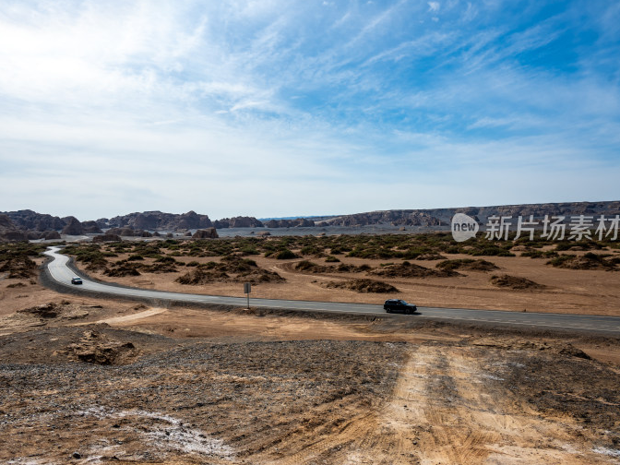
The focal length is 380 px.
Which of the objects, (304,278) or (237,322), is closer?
(237,322)

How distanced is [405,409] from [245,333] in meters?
15.9

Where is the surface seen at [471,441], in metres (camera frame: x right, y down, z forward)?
(3.94, 5.13, 9.60)

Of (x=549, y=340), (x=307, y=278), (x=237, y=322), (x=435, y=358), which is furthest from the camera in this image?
(x=307, y=278)

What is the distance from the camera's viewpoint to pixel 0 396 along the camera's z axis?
33.1 feet

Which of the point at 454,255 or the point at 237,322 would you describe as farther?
the point at 454,255

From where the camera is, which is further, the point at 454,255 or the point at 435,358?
the point at 454,255

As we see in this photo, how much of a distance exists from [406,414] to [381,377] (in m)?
3.54

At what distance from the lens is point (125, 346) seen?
19.6m

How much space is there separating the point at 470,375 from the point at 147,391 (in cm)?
1203

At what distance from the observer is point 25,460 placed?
258 inches

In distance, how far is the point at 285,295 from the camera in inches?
1593

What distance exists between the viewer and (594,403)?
12.6 metres

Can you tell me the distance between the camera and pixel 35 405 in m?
9.53

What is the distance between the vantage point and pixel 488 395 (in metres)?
13.3

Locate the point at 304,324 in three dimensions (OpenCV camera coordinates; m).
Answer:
(-0.51, 6.95, 28.58)

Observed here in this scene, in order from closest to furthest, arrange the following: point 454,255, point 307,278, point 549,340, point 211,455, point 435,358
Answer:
point 211,455 → point 435,358 → point 549,340 → point 307,278 → point 454,255

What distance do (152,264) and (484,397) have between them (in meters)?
61.2

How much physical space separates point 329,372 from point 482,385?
18.3 feet

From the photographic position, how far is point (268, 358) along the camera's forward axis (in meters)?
16.8

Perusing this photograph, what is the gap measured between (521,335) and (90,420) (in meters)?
24.1

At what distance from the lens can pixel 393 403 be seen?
12.0 m

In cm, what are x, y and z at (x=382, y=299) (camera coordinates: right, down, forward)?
(698, 658, 3753)
